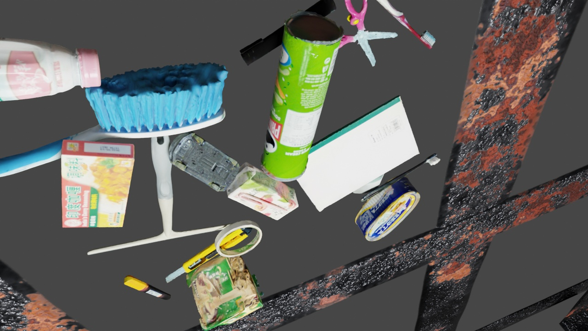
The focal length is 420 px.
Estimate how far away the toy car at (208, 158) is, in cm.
60.2
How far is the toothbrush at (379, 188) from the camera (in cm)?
81.1
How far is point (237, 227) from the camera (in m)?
0.75
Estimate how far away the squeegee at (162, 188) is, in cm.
62.6
